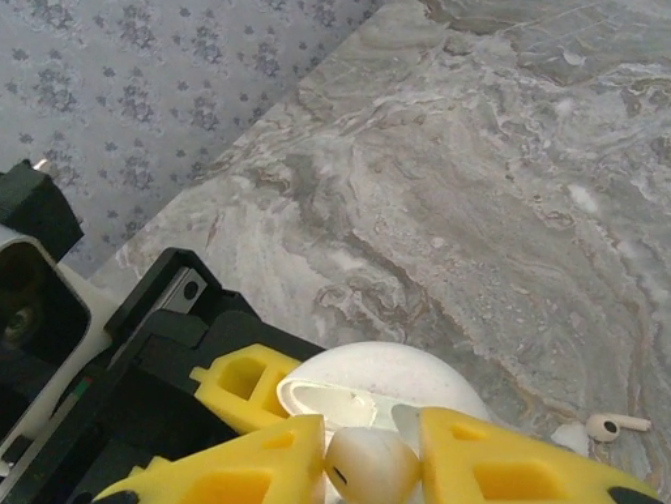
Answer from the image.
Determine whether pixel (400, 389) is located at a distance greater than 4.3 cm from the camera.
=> Yes.
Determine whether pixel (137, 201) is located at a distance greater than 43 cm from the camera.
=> Yes.
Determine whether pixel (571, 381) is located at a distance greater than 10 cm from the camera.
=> Yes.
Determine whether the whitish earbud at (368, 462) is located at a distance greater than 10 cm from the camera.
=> No.
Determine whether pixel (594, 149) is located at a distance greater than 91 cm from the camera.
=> No.
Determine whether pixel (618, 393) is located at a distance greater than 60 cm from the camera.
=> No.
